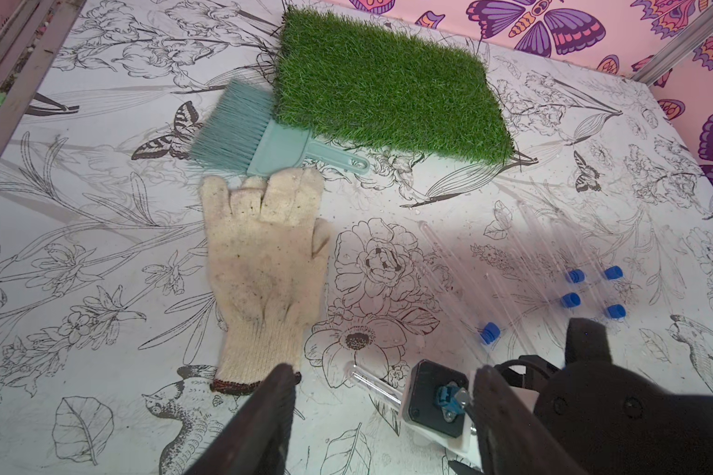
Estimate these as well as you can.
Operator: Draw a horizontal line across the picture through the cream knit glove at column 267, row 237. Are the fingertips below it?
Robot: Yes.
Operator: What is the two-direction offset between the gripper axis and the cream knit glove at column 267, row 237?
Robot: 11.9 centimeters to the left / 7.8 centimeters down.
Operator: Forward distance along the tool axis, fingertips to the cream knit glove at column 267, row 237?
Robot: Approximately 20.2 centimeters.
